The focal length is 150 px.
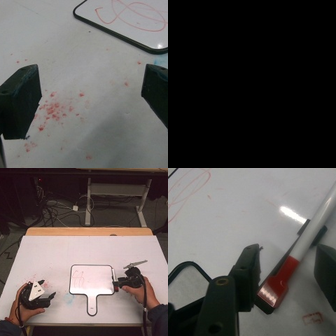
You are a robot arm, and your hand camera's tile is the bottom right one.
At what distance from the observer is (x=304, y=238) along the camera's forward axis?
11.6 centimetres

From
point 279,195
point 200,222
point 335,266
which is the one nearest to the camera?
point 335,266

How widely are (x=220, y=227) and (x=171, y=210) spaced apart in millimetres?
78

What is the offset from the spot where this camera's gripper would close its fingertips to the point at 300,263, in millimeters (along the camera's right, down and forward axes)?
(13, 3, 9)

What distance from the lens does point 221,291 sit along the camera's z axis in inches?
2.59

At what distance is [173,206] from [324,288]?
0.19 meters

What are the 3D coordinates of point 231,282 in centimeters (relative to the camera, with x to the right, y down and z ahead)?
(-0.9, 1.4, 7.1)

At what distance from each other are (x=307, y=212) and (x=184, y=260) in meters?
0.13

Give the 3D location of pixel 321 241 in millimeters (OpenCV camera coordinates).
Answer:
(57, -9, 117)

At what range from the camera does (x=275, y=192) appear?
0.15 m

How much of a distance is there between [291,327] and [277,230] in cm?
7.8

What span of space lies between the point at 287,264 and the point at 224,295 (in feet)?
0.21

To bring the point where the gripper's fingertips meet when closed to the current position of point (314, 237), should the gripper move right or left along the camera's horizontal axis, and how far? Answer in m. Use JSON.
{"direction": "right", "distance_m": 0.024}

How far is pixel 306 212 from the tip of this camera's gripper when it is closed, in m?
0.05

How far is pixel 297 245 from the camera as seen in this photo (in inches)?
4.57

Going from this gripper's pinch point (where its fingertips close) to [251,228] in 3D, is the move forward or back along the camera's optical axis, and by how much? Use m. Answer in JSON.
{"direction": "forward", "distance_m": 0.034}

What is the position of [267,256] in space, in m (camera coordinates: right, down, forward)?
(0.014, 0.004, 0.128)

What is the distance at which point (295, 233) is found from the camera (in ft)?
0.41

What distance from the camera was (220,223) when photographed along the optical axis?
0.16 m

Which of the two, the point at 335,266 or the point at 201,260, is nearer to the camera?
the point at 335,266

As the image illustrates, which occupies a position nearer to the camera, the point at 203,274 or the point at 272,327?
the point at 272,327

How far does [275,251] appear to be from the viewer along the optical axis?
0.414 feet

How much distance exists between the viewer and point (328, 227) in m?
0.12

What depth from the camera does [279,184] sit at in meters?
0.15

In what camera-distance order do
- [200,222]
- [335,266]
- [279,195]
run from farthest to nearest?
[200,222] → [279,195] → [335,266]

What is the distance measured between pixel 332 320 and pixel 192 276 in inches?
5.05

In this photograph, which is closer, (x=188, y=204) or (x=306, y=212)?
(x=306, y=212)
